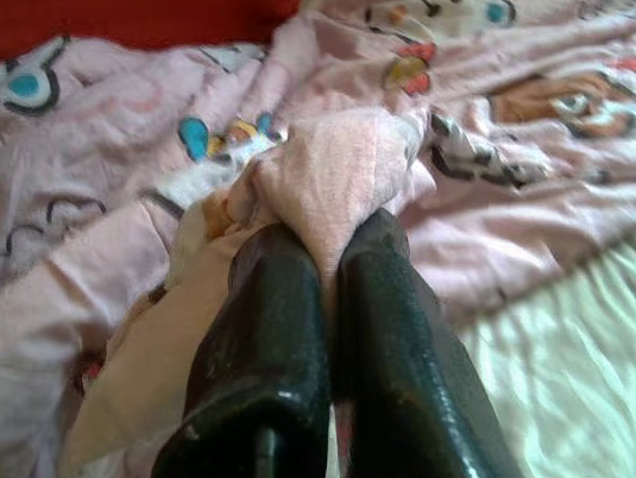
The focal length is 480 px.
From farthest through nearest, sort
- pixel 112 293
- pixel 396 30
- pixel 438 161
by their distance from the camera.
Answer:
1. pixel 396 30
2. pixel 438 161
3. pixel 112 293

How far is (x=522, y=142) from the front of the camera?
1.549 feet

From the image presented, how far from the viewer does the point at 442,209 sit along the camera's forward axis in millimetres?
433

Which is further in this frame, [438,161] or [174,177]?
[438,161]

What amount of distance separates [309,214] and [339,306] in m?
0.016

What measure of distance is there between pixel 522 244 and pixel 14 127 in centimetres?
45.3

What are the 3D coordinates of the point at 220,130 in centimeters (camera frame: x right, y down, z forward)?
(-9.8, -10.8, 46.1)

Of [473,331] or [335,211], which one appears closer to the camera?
[335,211]

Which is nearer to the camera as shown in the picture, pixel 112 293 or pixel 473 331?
pixel 112 293

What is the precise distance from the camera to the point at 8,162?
1.273 feet

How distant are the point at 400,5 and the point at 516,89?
25.2 centimetres

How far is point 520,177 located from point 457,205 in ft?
0.209

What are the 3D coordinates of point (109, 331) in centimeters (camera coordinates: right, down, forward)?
(-14.1, 6.2, 31.4)

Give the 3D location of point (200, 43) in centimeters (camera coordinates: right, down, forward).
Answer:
(-16.3, -26.9, 63.3)

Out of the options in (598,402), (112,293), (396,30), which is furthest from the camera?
(396,30)

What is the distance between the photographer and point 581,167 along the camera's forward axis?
450 millimetres

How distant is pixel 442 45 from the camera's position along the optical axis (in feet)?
2.035

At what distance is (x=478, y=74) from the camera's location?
582mm

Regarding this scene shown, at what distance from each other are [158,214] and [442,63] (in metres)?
0.429

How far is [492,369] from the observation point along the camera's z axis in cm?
36.8

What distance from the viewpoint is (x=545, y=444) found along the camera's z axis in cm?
33.4

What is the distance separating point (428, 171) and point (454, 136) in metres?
0.052

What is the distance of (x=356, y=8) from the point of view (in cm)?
74.8
